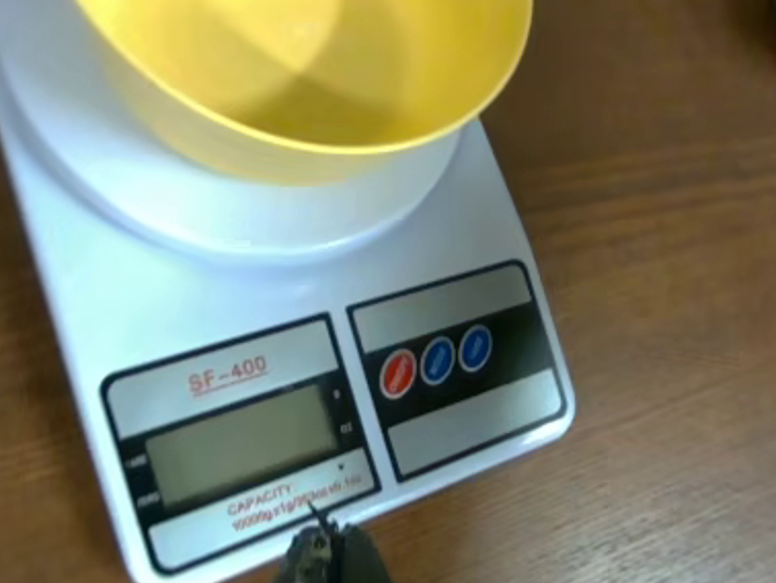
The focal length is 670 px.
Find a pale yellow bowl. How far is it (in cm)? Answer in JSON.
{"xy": [300, 62], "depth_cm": 19.5}
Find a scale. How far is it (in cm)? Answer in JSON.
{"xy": [311, 343], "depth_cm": 19.7}
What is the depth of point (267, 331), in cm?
19.3
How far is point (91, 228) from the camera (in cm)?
18.1
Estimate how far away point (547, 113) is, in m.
0.275
